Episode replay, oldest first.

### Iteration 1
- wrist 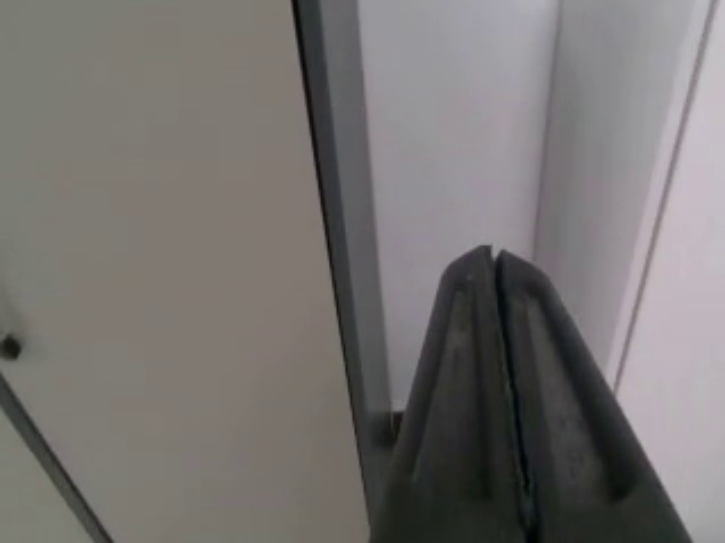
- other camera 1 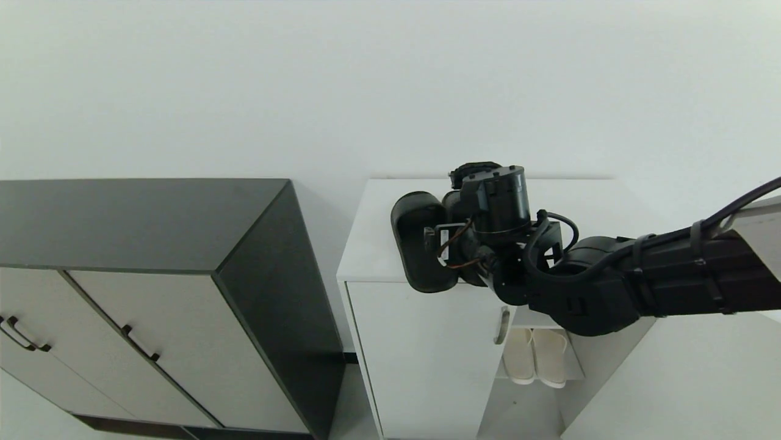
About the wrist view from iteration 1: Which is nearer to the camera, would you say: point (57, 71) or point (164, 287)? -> Point (57, 71).
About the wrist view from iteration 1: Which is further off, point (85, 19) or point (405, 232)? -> Point (405, 232).

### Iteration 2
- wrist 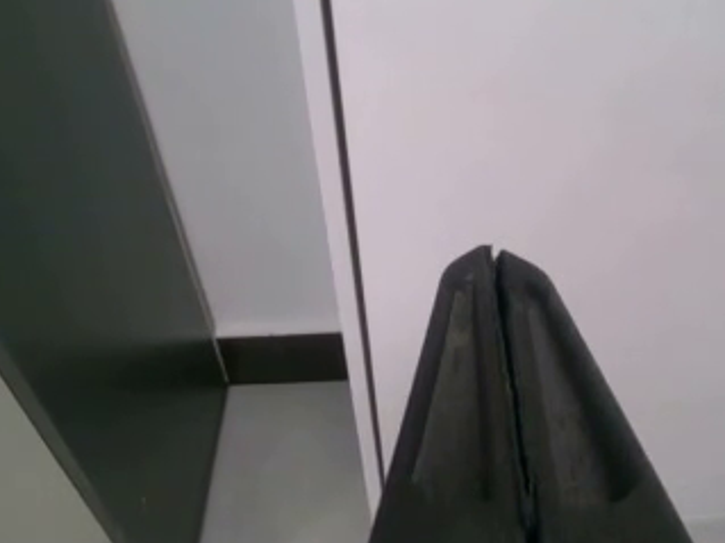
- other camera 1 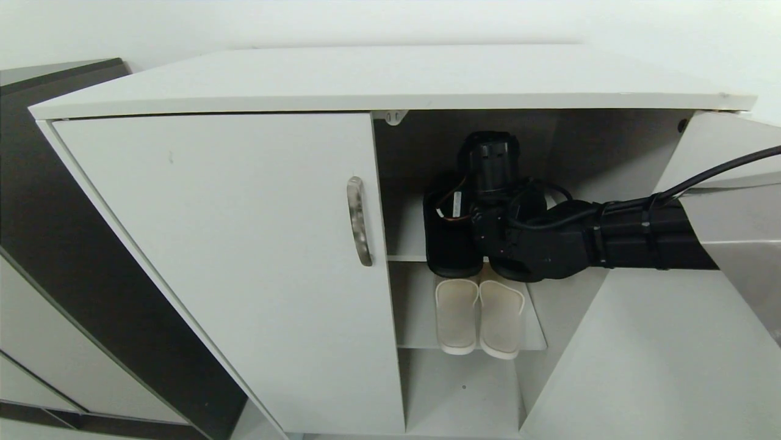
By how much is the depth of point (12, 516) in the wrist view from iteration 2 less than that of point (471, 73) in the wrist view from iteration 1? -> 16.3 centimeters.
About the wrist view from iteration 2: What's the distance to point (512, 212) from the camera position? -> Around 33.6 centimeters.
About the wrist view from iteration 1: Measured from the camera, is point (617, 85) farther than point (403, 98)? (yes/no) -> No.
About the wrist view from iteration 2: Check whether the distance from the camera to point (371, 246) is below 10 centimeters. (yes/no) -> No.
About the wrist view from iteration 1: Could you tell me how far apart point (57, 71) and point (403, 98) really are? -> Around 38.1 centimeters.
